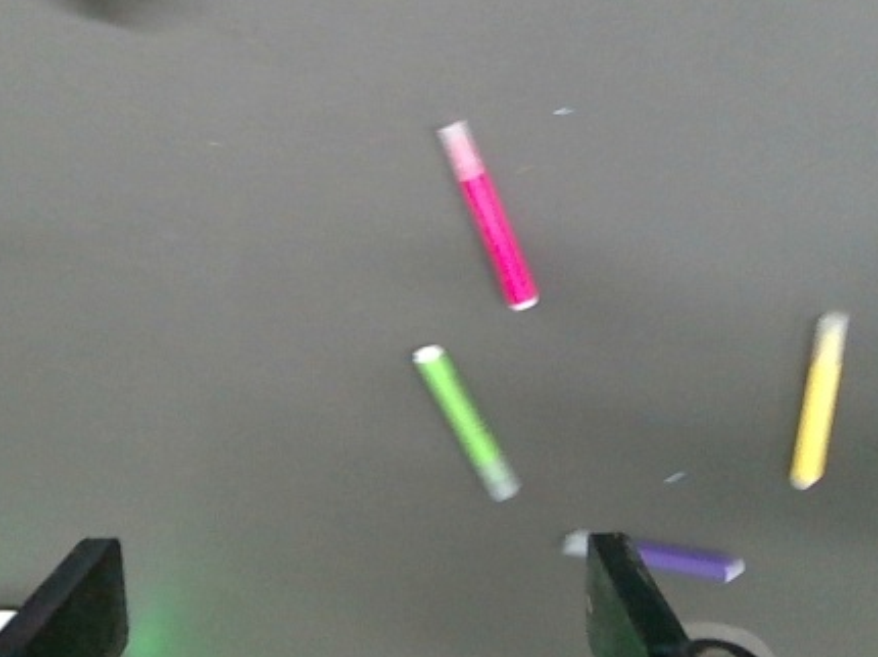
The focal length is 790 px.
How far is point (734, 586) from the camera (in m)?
0.614
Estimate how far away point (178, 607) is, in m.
0.636
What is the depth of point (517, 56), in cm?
48.2
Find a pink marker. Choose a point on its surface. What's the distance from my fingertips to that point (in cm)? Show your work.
Where the fingertips would meet: pixel (358, 587), depth ≈ 16.4 cm
Pink marker: pixel (476, 186), depth ≈ 50.2 cm
Forward = object depth - fingertip depth = 50.2 - 16.4 = 33.8 cm
Right of the fingertips ≈ 5.3 cm
Down from the fingertips ≈ -12.7 cm
Distance = sqrt(forward^2 + right^2 + down^2) = sqrt(33.8^2 + 5.3^2 + (-12.7)^2) = 36.5 cm
